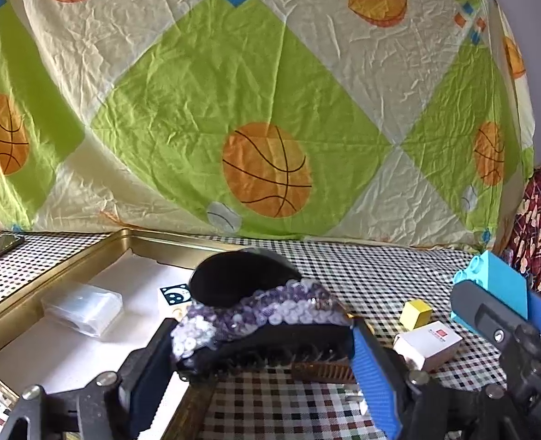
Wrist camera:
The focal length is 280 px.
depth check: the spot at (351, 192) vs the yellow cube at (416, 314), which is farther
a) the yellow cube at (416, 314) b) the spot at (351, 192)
b) the spot at (351, 192)
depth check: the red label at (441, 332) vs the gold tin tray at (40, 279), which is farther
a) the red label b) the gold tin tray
a) the red label
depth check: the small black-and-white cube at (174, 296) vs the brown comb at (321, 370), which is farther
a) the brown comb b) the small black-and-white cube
b) the small black-and-white cube
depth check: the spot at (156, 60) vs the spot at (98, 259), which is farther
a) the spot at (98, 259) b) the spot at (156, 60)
b) the spot at (156, 60)
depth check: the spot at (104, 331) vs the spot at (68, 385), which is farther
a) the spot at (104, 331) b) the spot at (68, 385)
a) the spot at (104, 331)
